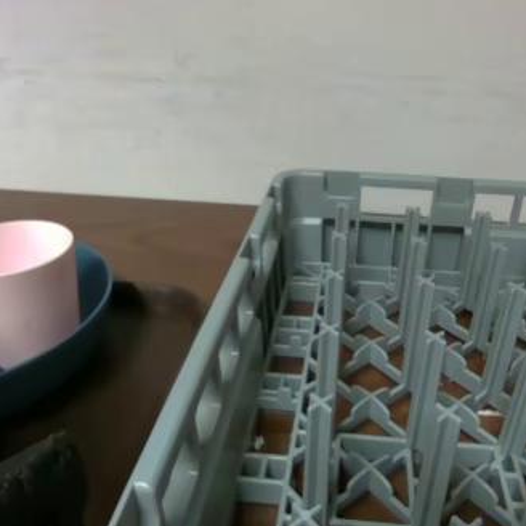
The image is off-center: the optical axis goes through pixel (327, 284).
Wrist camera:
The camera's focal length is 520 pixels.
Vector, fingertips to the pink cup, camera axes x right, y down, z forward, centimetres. (-20.9, -5.8, 24.5)
